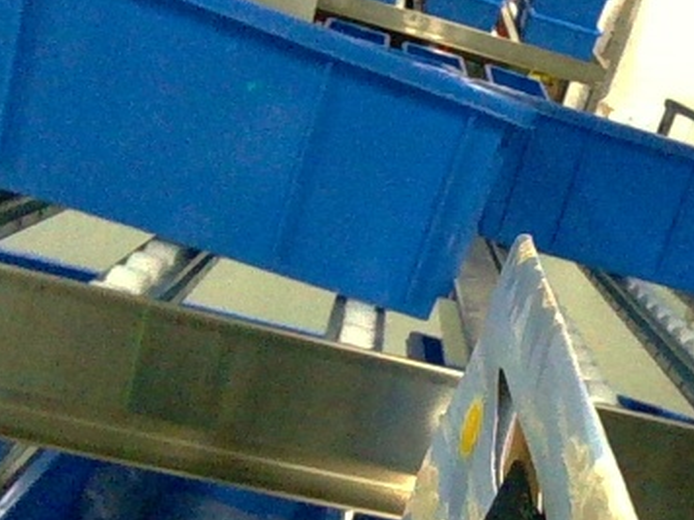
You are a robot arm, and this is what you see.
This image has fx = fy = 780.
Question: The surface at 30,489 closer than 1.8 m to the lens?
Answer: yes

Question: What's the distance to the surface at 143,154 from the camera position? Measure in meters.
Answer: Close to 0.551 m.

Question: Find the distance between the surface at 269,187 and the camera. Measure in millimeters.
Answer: Its depth is about 547 mm.

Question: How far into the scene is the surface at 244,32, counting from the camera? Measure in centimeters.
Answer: The camera is 52.0 cm from the surface at 244,32.

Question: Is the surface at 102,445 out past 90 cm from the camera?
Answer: no

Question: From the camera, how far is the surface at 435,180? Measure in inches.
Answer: Depth: 21.2 in.

